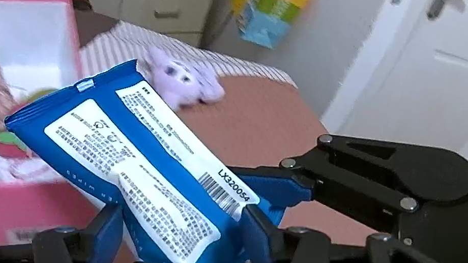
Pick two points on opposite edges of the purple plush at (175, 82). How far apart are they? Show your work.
True span ~ 9.8 cm
Edge pixels: (151, 72), (218, 100)
Apparent span = sqrt((218 - 151)**2 + (100 - 72)**2) = 73 px
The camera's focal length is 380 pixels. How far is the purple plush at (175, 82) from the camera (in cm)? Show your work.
Distance from the camera = focal length * true span / apparent span = 380 * 9.8 / 73 = 51.0 cm
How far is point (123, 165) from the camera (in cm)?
16.3
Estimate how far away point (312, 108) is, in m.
0.93
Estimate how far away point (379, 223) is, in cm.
14.6
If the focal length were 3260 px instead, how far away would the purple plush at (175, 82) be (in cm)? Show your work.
Distance from the camera = focal length * true span / apparent span = 3260 * 9.8 / 73 = 437.6 cm
